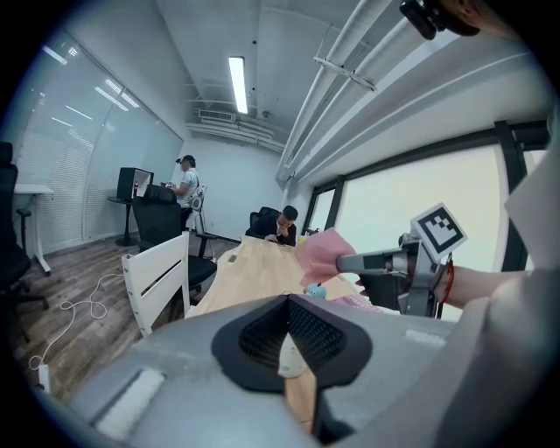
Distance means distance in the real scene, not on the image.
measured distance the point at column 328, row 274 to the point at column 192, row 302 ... 142.9 cm.
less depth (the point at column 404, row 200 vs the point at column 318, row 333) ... The point at column 318, row 333.
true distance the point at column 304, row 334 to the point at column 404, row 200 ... 118.4 cm.
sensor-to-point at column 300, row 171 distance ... 246.5 cm.
